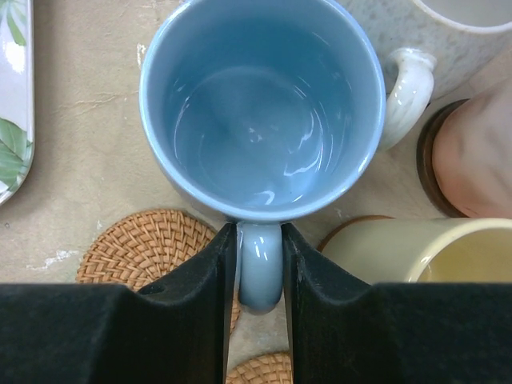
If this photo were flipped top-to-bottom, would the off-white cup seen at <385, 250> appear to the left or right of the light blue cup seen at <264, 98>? right
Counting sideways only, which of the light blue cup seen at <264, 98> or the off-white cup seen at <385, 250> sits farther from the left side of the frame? the off-white cup
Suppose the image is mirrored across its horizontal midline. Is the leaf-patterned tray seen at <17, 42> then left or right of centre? left
